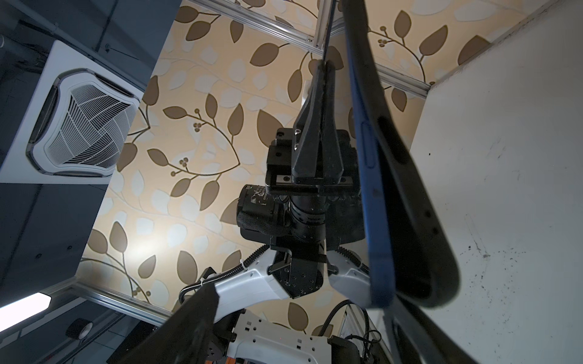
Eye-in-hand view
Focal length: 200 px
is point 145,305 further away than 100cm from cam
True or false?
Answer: False.
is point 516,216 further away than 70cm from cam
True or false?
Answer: False.
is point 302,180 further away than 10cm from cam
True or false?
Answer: True.
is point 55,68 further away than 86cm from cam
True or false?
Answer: True.
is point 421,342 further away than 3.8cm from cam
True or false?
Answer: True.
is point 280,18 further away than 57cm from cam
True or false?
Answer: True.
